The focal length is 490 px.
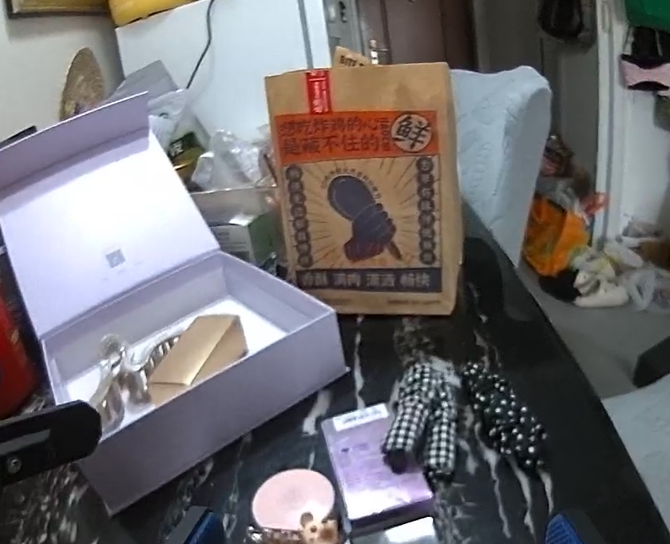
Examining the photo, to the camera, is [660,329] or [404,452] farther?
[660,329]

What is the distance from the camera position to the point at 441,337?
1.391 feet

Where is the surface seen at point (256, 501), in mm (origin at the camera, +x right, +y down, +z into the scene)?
(-49, 133, 265)

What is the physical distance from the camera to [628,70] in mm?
1551

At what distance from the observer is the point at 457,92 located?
0.947 m

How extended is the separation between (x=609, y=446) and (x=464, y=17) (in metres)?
4.016

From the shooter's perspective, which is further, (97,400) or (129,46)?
(129,46)

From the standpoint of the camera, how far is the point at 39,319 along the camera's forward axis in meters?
0.447

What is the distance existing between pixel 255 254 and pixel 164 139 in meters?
0.275

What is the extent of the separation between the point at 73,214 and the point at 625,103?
77.35 inches

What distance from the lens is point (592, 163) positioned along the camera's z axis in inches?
77.08

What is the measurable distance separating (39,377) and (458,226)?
0.478m

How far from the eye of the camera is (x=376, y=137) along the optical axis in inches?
15.81

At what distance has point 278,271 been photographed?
608mm

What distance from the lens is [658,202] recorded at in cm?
185.6

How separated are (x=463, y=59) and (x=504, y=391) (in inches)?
155.55

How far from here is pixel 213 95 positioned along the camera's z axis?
1.131 m

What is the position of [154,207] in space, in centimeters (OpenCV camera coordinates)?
(-21.0, -8.2, 54.7)

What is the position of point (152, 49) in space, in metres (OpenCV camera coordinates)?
(-0.450, -0.566, 1.072)

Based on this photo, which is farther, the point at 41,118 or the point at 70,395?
the point at 41,118

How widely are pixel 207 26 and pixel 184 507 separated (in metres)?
1.088

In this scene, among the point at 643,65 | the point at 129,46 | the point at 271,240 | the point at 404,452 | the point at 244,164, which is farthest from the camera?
the point at 643,65

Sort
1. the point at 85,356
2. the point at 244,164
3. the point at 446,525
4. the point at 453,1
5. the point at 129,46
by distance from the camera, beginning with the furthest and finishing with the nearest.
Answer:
the point at 453,1
the point at 129,46
the point at 244,164
the point at 85,356
the point at 446,525
